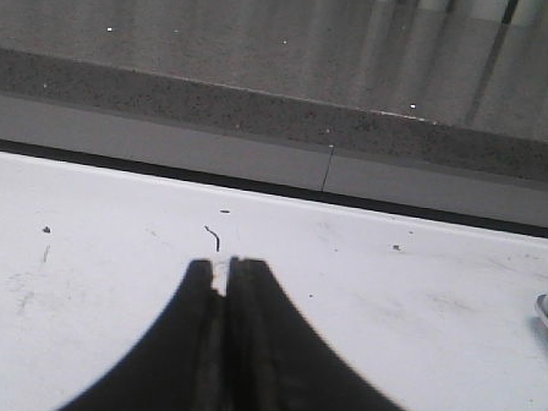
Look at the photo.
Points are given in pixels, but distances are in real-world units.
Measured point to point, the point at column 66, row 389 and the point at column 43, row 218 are 0.17 m apart.
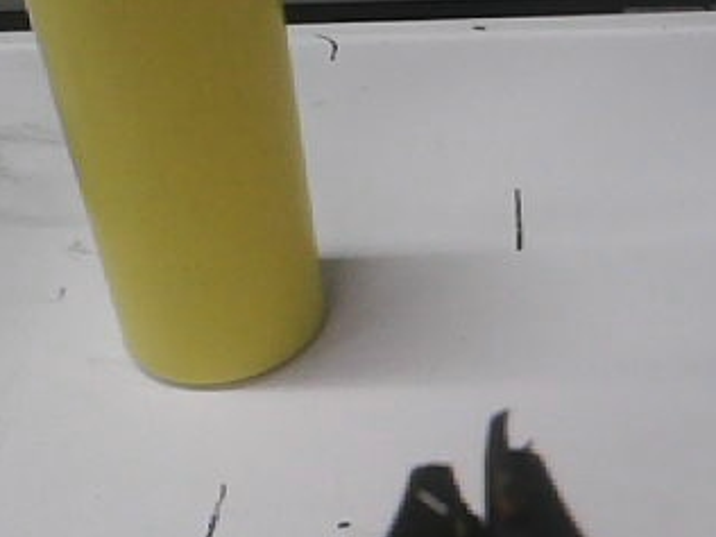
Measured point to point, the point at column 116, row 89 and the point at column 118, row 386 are 0.11 m apart.
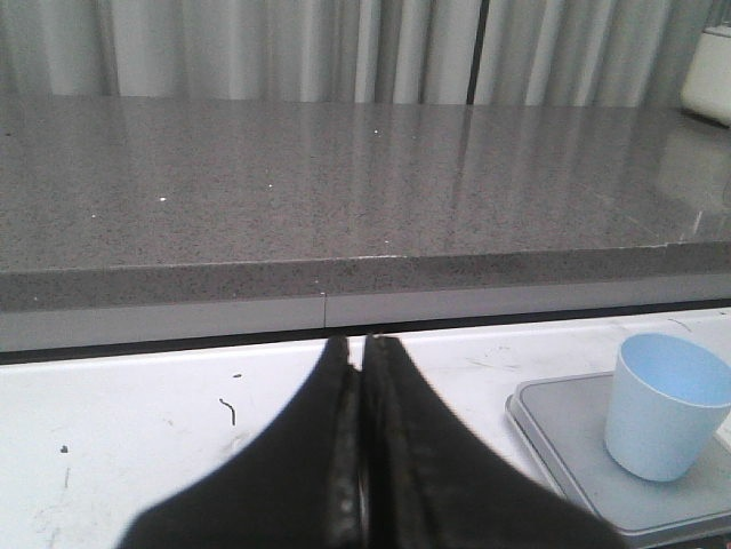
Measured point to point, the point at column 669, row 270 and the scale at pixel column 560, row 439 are 0.31 m apart.
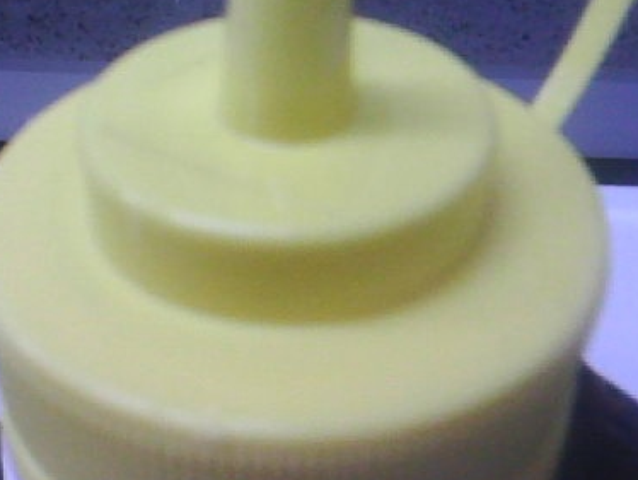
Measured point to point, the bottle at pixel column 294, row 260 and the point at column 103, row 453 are 0.02 m apart.
